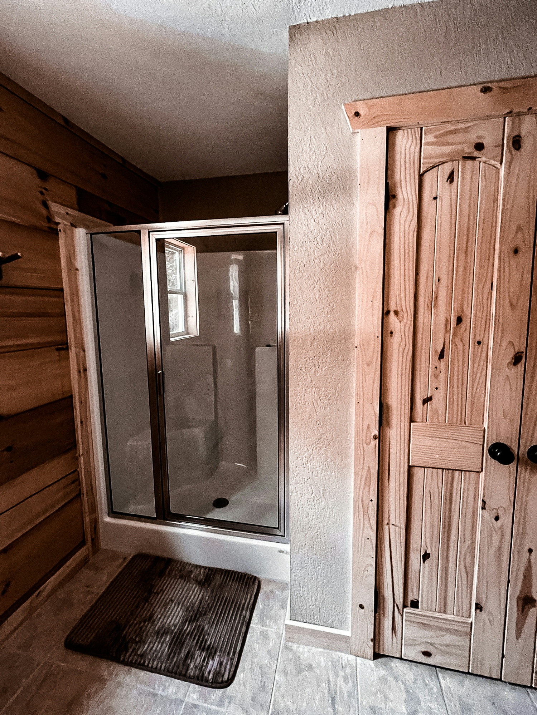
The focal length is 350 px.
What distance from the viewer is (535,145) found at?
1051 mm

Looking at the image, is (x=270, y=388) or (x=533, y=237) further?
(x=270, y=388)

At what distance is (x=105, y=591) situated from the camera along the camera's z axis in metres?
1.76

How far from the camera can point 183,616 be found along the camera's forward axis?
159 cm

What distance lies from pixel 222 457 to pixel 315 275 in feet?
4.42

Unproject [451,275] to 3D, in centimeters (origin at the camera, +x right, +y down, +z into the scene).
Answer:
(61, -27, 115)

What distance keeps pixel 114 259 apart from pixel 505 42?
6.08ft

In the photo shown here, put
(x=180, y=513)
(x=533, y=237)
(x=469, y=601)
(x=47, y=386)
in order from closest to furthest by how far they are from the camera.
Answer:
(x=533, y=237), (x=469, y=601), (x=47, y=386), (x=180, y=513)

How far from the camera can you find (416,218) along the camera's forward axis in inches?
45.1

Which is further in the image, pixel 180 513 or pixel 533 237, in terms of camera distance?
pixel 180 513

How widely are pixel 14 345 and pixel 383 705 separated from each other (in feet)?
6.54

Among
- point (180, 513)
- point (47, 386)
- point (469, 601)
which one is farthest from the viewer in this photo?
point (180, 513)

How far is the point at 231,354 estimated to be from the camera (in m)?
2.03

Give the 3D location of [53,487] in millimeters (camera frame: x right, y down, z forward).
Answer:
(-1074, 653, 1738)

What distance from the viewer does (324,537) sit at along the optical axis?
138cm

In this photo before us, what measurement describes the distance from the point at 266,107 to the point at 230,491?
81.9 inches

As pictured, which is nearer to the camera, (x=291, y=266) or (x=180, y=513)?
(x=291, y=266)

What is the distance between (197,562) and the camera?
193 cm

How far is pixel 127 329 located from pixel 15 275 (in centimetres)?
60

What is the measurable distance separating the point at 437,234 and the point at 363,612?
1426 millimetres

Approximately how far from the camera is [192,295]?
6.42 feet

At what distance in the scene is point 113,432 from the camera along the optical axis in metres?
2.08

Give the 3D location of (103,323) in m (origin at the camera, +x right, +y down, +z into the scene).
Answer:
(-0.94, -0.20, 1.99)
